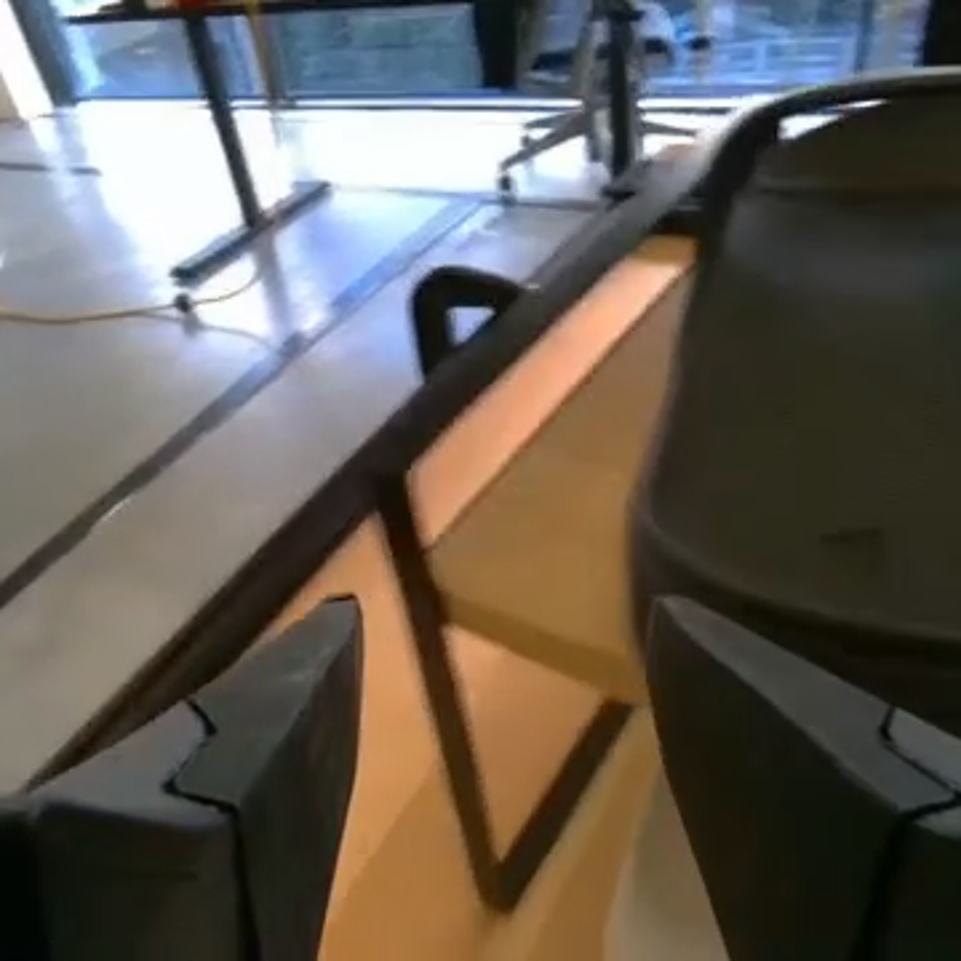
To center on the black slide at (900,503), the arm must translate right.
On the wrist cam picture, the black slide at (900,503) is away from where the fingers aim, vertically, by 0.4 in up.
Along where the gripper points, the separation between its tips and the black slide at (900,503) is 0.9 in.
